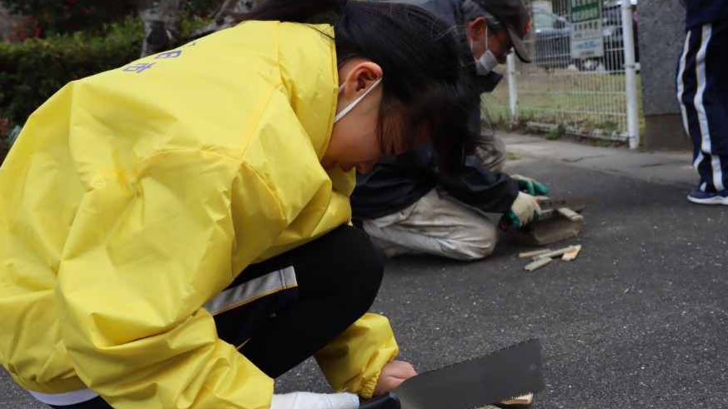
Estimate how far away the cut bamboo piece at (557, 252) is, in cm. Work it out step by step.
Opposite edges: (538, 258), (580, 247)
Real size ≈ 17.7 cm
Size in the image = √((580 − 538)² + (258 − 247)²) = 43 px
Focal length ≈ 790 px
Distance from the camera = focal length × real size / size in the image = 790 × 17.7 / 43 = 325.2 cm
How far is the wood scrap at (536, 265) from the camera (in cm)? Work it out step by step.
Opposite edges: (525, 270), (550, 257)
Real size ≈ 11.1 cm
Size in the image = √((550 − 525)² + (270 − 257)²) = 28 px
Distance from the camera = focal length × real size / size in the image = 790 × 11.1 / 28 = 313.2 cm
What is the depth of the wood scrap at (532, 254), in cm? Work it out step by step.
Opposite edges: (518, 256), (550, 251)
Real size ≈ 13.5 cm
Size in the image = √((550 − 518)² + (256 − 251)²) = 32 px
Distance from the camera = focal length × real size / size in the image = 790 × 13.5 / 32 = 333.3 cm
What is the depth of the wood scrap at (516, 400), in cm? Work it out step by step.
Opposite edges: (501, 404), (533, 396)
Real size ≈ 8.0 cm
Size in the image = √((533 − 501)² + (404 − 396)²) = 33 px
Distance from the camera = focal length × real size / size in the image = 790 × 8.0 / 33 = 191.5 cm
